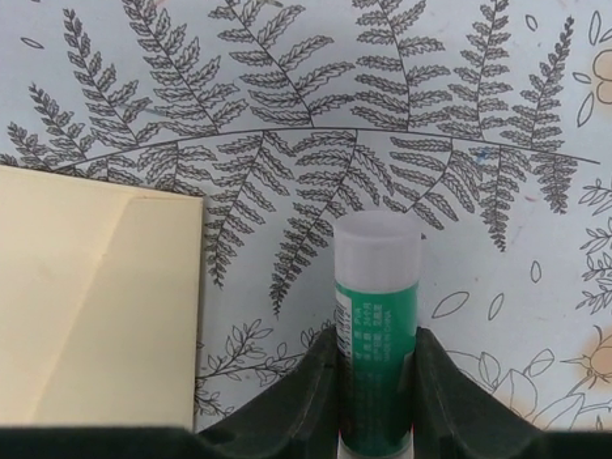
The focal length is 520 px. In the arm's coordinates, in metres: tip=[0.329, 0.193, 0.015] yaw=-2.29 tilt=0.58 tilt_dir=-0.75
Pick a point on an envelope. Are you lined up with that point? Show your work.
Envelope: pixel (83, 268)
Spot straight below the gripper: (378, 339)
Gap right in the image ≈ -0.083 m
Gap up in the image ≈ 0.022 m
Image right, in the arm's axes = (cos(yaw), sin(yaw)) = (cos(-2.29), sin(-2.29)) = (-0.659, -0.752)
Image up, in the arm's axes = (-sin(yaw), cos(yaw)) = (0.752, -0.659)
Move = gap right · image right + gap up · image up = -0.083 · (-0.659, -0.752) + 0.022 · (0.752, -0.659) = (0.071, 0.048) m
New position = tip + move = (0.329, 0.193) + (0.071, 0.048) = (0.400, 0.241) m
Distance to move = √(0.071² + 0.048²) = 0.086 m
Lined up (within 0.02 m)? 0.086 ≥ 0.02, so no
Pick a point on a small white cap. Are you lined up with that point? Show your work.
Small white cap: pixel (375, 241)
Spot straight below the gripper: (378, 339)
Gap right in the image ≈ -0.001 m
Gap up in the image ≈ 0.038 m
Image right, in the arm's axes = (cos(yaw), sin(yaw)) = (cos(-2.29), sin(-2.29)) = (-0.659, -0.752)
Image up, in the arm's axes = (-sin(yaw), cos(yaw)) = (0.752, -0.659)
Move = gap right · image right + gap up · image up = -0.001 · (-0.659, -0.752) + 0.038 · (0.752, -0.659) = (0.029, -0.024) m
New position = tip + move = (0.329, 0.193) + (0.029, -0.024) = (0.358, 0.169) m
Distance to move = √(0.029² + (-0.024)²) = 0.038 m
Lined up (within 0.02 m)? 0.038 ≥ 0.02, so no
